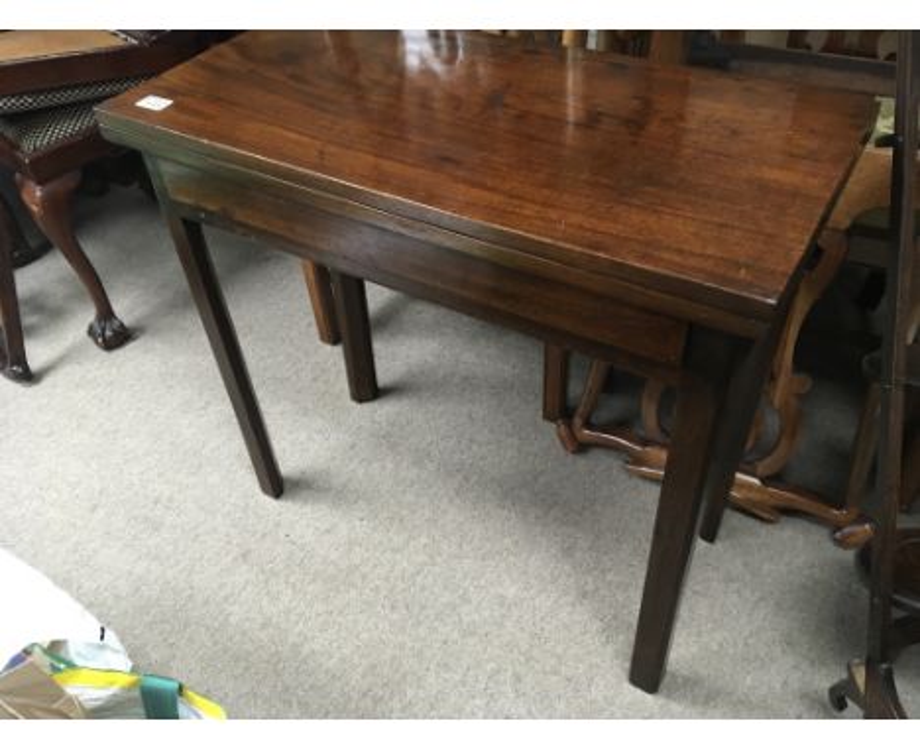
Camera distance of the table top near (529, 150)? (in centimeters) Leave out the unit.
141.1
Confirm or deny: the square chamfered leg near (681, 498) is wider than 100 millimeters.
No
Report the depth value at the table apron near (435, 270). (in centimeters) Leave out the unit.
139.0
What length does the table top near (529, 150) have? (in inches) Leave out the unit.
37.4
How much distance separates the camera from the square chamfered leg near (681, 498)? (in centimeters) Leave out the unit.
140.2
